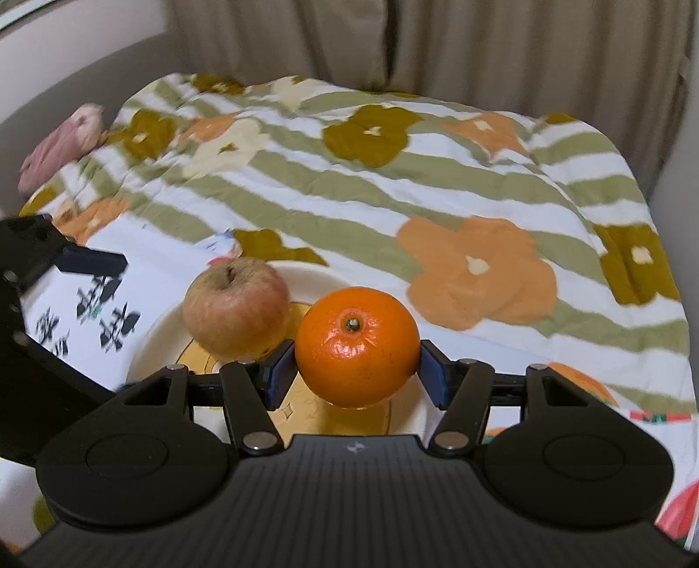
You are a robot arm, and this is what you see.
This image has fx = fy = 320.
the point at <128, 348> further than 0.5 metres from cam
Nope
Estimate depth: the point at <199, 155>. (Unit: metres) A rough figure will do.
Approx. 0.83 metres
Give me the depth of the point at <519, 329>. (Unit: metres) A rough figure will do.
Approx. 0.43 metres
Please report the distance between the lens and the point at <520, 368>. (Unit: metres) A rough figure will do.
Approx. 0.24 metres
How much distance lies between the point at <338, 239> and the point at <220, 296>, point to point, in metres? A rough figure will do.
Approx. 0.39 metres
